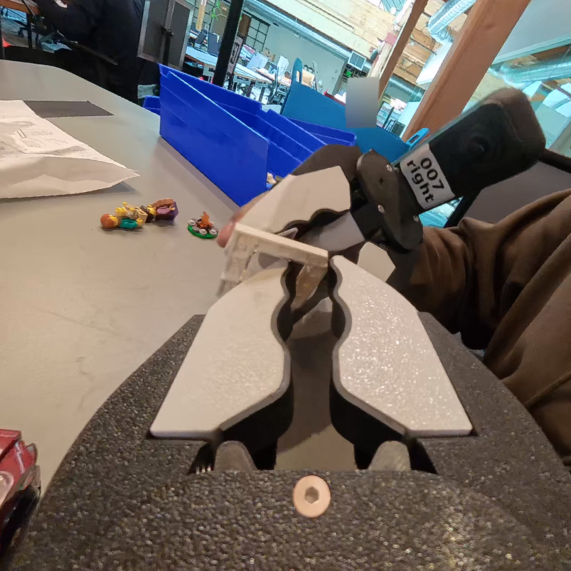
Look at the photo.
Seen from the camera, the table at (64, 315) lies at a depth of 210 millimeters.
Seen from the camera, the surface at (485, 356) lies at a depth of 338 millimeters.
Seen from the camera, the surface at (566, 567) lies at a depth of 41 millimeters.
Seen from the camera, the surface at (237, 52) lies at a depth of 2440 millimeters.
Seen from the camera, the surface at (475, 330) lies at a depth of 380 millimeters.
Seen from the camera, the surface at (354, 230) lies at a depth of 201 millimeters.
